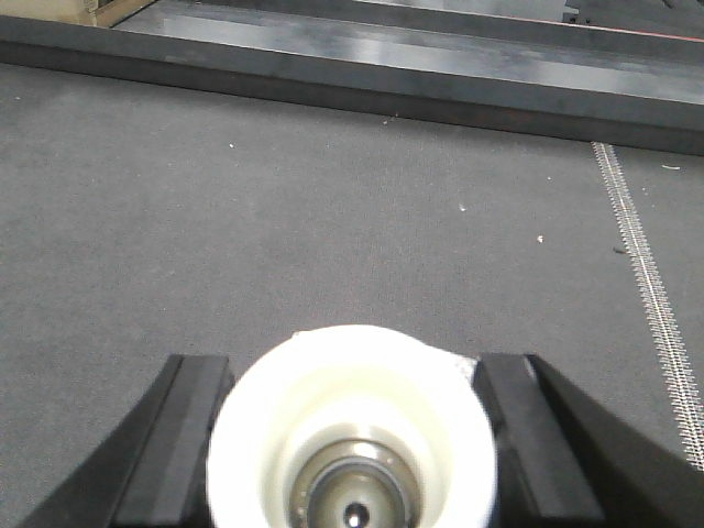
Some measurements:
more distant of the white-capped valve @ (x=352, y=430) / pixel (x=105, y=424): pixel (x=105, y=424)
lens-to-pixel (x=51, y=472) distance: 41.6 centimetres
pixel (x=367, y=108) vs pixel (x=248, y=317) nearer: pixel (x=248, y=317)
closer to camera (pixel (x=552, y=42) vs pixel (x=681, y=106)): pixel (x=681, y=106)
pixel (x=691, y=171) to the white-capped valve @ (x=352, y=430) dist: 80.3 centimetres
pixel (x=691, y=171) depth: 74.5 centimetres
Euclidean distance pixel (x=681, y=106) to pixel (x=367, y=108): 42.5 centimetres
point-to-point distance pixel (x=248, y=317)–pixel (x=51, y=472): 20.0 centimetres
